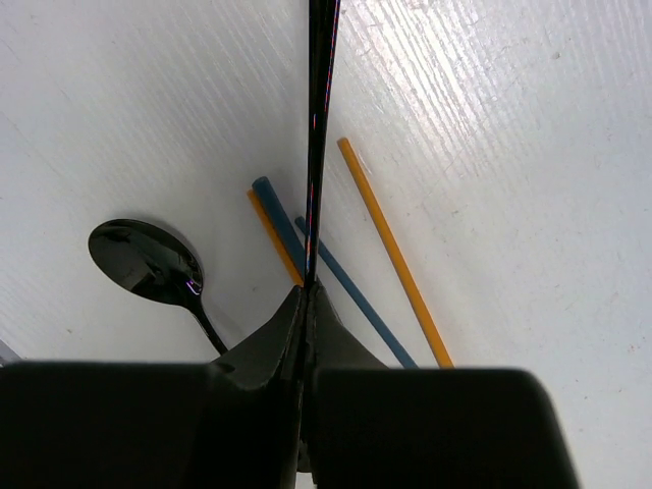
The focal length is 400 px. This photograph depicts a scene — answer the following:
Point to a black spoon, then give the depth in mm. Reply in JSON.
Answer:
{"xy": [148, 264], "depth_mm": 170}

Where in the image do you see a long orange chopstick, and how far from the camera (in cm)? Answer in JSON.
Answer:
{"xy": [391, 255], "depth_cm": 18.2}

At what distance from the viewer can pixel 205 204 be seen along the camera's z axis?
0.175 m

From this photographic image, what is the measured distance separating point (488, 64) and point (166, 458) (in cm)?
16.6

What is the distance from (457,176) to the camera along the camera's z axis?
168mm

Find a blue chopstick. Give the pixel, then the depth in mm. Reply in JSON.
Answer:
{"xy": [351, 290], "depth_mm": 190}

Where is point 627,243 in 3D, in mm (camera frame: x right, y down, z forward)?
(136, -3, 178)

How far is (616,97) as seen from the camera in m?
0.154

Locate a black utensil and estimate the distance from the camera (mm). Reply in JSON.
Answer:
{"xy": [322, 101], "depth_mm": 156}

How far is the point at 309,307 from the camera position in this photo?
0.398ft

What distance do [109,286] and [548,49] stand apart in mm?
216

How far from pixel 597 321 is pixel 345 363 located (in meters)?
0.175

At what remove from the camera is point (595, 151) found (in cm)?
16.3

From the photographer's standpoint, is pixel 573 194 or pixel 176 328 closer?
pixel 573 194

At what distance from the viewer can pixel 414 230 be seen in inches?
7.02

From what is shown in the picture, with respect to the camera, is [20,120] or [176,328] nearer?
[20,120]

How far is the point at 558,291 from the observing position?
0.620 ft

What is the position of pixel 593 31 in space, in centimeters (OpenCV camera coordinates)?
(9.9, -8.1, 14.6)

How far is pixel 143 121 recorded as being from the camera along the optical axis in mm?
162

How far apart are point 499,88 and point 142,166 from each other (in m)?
0.149

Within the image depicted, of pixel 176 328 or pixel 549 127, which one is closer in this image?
pixel 549 127
